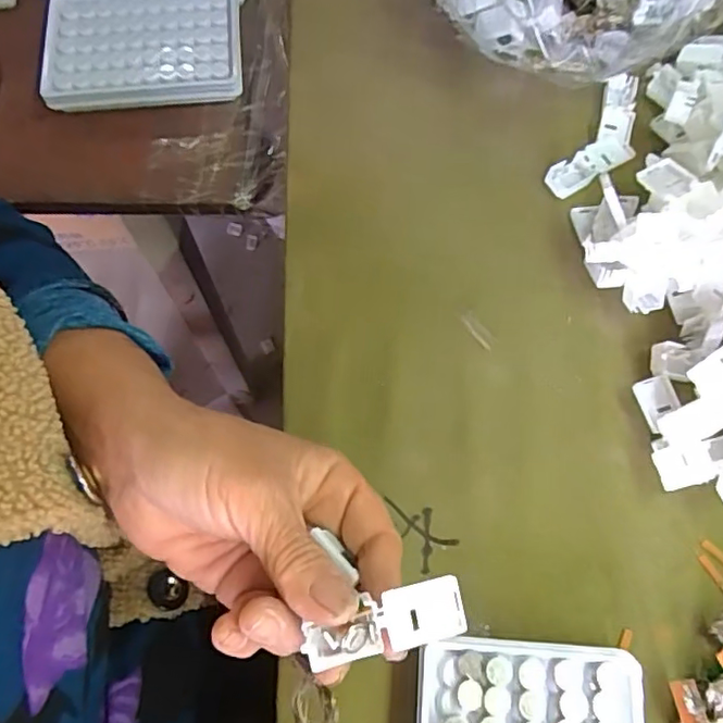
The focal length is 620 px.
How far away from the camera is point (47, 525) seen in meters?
0.229

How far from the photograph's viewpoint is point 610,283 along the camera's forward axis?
338 millimetres

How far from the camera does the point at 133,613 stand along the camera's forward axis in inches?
14.32

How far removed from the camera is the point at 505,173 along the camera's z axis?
1.224 ft

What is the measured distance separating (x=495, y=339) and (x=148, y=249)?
0.381m

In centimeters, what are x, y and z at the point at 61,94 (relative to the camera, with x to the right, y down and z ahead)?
(-19.8, -17.7, 41.6)

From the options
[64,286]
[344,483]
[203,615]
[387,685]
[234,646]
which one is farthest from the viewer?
[203,615]

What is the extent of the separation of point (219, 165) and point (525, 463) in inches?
10.84

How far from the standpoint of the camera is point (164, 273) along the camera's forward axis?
0.634 meters

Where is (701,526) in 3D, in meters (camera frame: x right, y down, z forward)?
(0.170, 0.082, 0.307)

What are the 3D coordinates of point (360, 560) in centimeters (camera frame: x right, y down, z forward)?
(0.0, 7.7, 24.2)

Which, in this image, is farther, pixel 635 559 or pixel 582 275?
pixel 582 275

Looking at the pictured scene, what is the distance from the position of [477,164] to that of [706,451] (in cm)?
20.7

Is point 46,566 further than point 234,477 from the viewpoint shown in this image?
Yes

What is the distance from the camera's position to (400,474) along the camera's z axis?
312 mm

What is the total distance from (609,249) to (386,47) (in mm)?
209

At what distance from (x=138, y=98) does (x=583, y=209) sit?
0.295 m

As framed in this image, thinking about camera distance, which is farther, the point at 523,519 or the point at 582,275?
the point at 582,275

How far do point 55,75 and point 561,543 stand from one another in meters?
0.429

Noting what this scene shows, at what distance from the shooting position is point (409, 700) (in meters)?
0.279

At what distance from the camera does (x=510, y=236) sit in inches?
14.24

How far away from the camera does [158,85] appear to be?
0.417 meters

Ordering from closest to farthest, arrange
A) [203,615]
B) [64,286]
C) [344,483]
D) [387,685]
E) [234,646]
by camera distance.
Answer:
[234,646] < [344,483] < [387,685] < [64,286] < [203,615]
